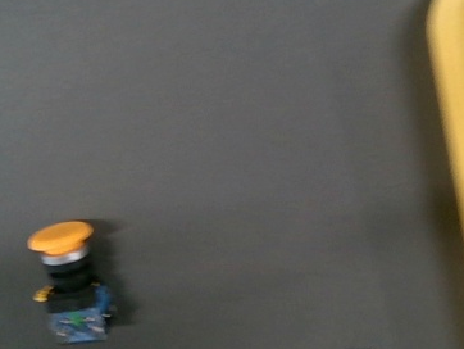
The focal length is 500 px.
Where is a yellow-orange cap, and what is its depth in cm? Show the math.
Location: (59, 239)
Edge pixels: (30, 249), (92, 228)
Size in the image = √((92 − 30)² + (249 − 228)²) = 65 px
Real size ≈ 4.0 cm
Distance = focal length × real size ÷ size in the image = 500 × 4.0 ÷ 65 = 30.8 cm
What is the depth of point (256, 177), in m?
0.326
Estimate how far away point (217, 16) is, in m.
0.301
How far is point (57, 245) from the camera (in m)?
0.315
